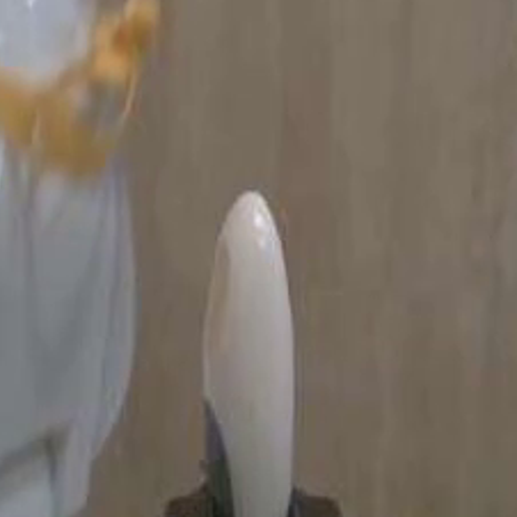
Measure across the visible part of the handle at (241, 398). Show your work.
Actual size ~ 2.3 cm
Edges: (204, 398), (293, 398)
Size in pixels = 293 - 204 = 89 px
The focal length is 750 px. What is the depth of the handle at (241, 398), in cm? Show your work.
Depth = focal length * actual size / size in pixels = 750 * 2.3 / 89 = 19.4 cm
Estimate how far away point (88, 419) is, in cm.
35.7
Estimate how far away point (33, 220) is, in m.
0.303
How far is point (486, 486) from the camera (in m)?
0.565
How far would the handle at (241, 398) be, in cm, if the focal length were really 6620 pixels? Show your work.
Depth = focal length * actual size / size in pixels = 6620 * 2.3 / 89 = 171.1 cm
